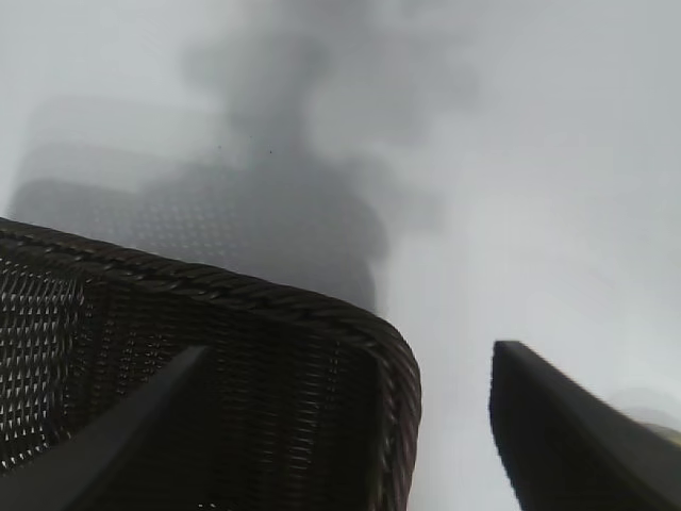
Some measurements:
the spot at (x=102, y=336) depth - 36.1 cm.
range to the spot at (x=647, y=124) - 29.7 cm.
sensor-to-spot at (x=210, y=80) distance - 37.2 cm.
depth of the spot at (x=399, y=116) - 33.4 cm.
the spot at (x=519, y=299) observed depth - 30.3 cm.
